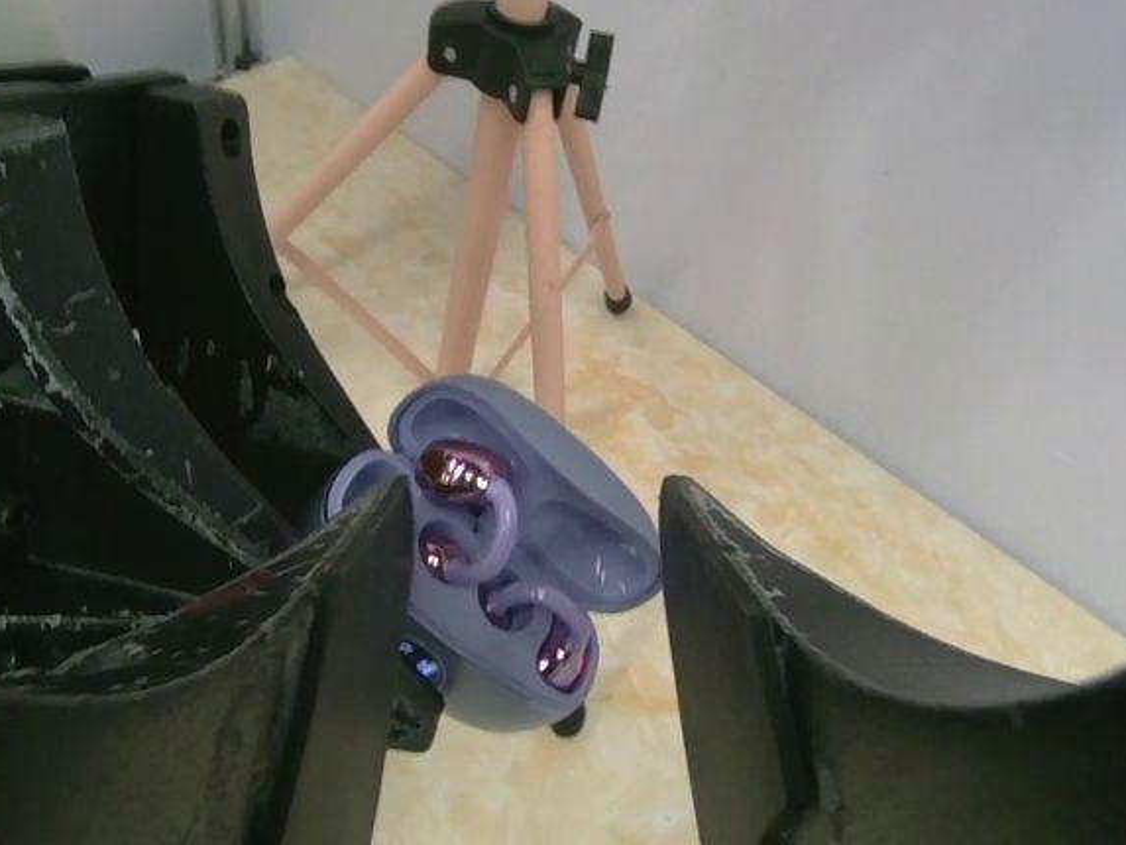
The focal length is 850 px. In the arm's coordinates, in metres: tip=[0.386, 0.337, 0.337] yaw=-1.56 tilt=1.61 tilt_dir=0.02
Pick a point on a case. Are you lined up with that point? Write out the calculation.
Case: pixel (600, 561)
Spot straight below the gripper: (524, 528)
Offset right in the picture: about 0.017 m
Offset up in the picture: about 0.001 m
Picture right, in the arm's axes = (cos(yaw), sin(yaw)) = (cos(-1.56), sin(-1.56)) = (0.011, -1.000)
Picture up, in the arm's axes = (-sin(yaw), cos(yaw)) = (1.000, 0.011)
Move = offset right * picture right + offset up * picture up = 0.017 * (0.011, -1.000) + 0.001 * (1.000, 0.011) = (0.001, -0.017) m
Target = tip + move = (0.386, 0.337) + (0.001, -0.017) = (0.387, 0.320) m
Distance to move = sqrt(0.001^2 + (-0.017)^2) = 0.017 m
Lined up (within 0.02 m)? 0.017 < 0.02, so yes
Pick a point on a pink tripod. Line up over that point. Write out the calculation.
Pink tripod: pixel (545, 197)
Spot straight below the gripper: (524, 528)
Offset right in the picture: about 0.014 m
Offset up in the picture: about 0.190 m
Picture right, in the arm's axes = (cos(yaw), sin(yaw)) = (cos(-1.56), sin(-1.56)) = (0.011, -1.000)
Picture up, in the arm's axes = (-sin(yaw), cos(yaw)) = (1.000, 0.011)
Move = offset right * picture right + offset up * picture up = 0.014 * (0.011, -1.000) + 0.190 * (1.000, 0.011) = (0.190, -0.012) m
Target = tip + move = (0.386, 0.337) + (0.190, -0.012) = (0.576, 0.325) m
Distance to move = sqrt(0.190^2 + (-0.012)^2) = 0.190 m
Lined up already (within 0.02 m)? 0.190 >= 0.02, so no
